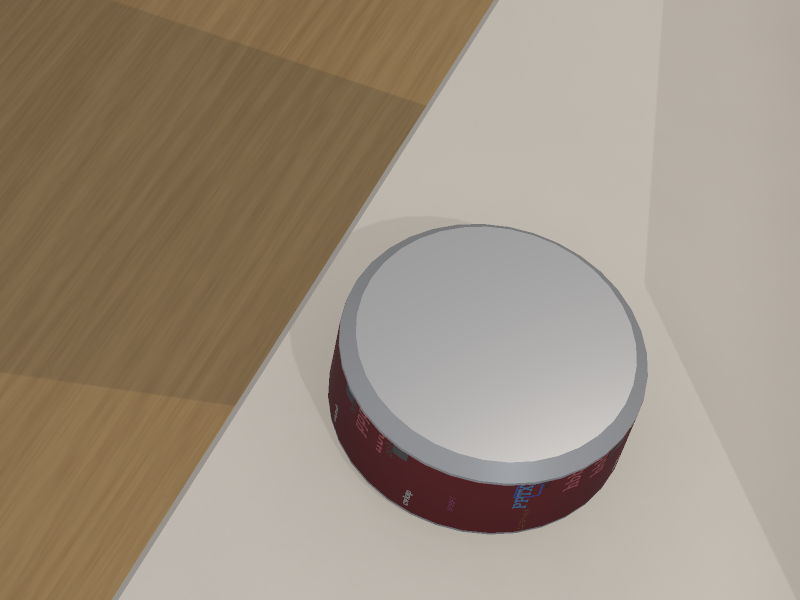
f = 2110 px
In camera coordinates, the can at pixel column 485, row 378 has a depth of 56 centimeters.
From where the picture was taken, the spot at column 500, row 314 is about 57 centimeters away.
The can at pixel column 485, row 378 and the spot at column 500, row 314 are 2 centimeters apart.
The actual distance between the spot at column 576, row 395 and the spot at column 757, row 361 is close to 8 centimeters.
